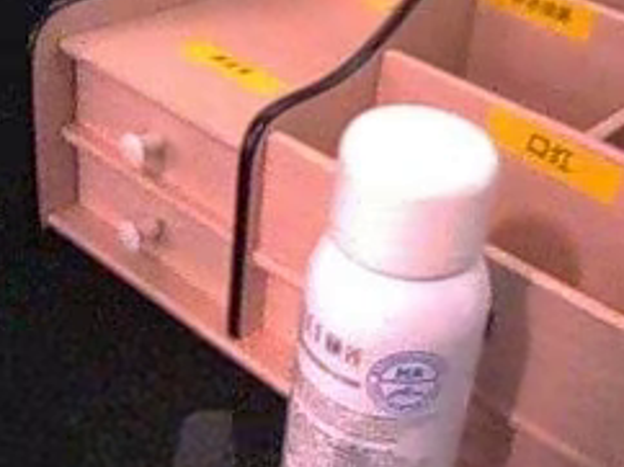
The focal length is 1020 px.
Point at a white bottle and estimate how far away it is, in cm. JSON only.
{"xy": [393, 323], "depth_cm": 22.3}
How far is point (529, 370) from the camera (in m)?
0.289
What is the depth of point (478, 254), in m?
0.231
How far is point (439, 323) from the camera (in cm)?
22.5
